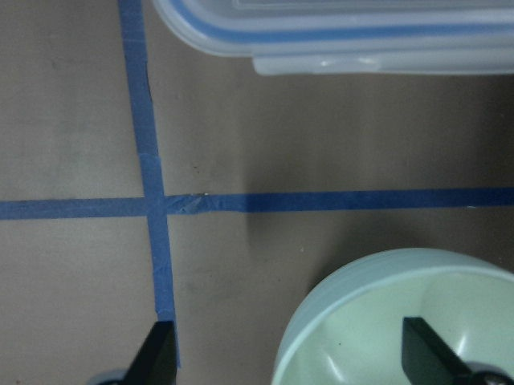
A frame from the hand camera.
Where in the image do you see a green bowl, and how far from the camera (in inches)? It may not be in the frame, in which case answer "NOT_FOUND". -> (385, 321), 8in
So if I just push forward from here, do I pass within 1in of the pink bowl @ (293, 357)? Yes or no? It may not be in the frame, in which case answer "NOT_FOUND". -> NOT_FOUND
